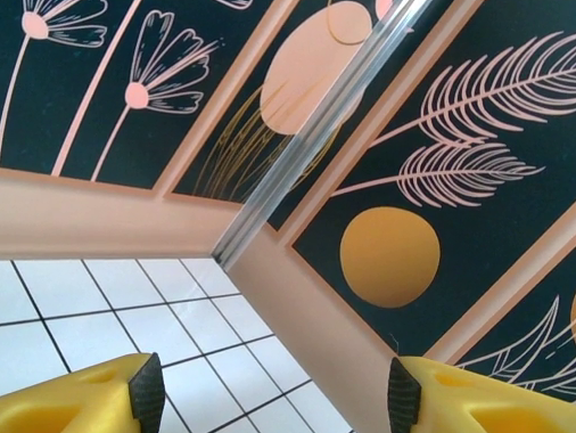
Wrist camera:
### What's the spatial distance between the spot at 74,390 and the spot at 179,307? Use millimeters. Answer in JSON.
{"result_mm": 642}

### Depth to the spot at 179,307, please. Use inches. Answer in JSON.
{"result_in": 27.2}

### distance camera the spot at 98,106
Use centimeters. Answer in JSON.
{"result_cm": 52.3}

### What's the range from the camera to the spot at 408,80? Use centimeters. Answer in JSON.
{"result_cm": 79.9}

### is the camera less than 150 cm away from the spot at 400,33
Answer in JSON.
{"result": true}

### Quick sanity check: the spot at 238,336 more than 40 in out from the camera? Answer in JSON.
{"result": false}

